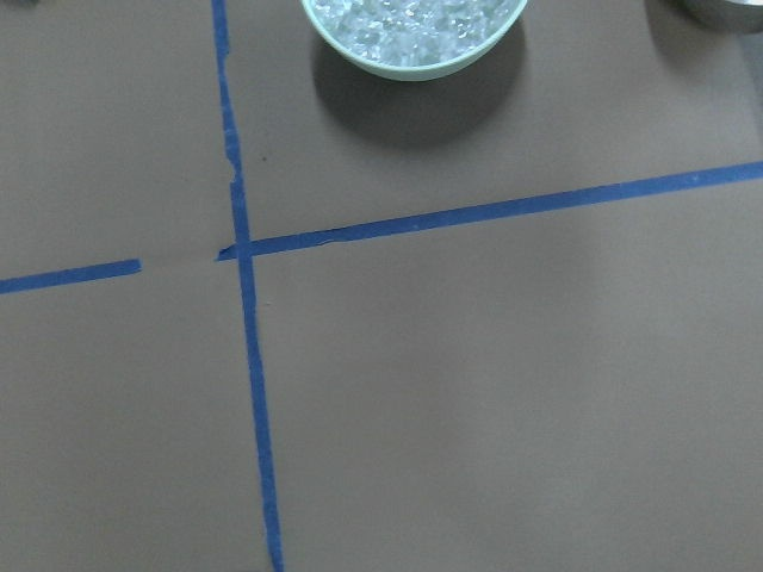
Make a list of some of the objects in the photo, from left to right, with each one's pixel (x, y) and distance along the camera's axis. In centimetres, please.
1. blue tape: [132, 266]; 37.1 cm
2. blue tape: [237, 190]; 36.6 cm
3. light green bowl: [421, 73]; 31.2 cm
4. blue tape: [435, 223]; 35.1 cm

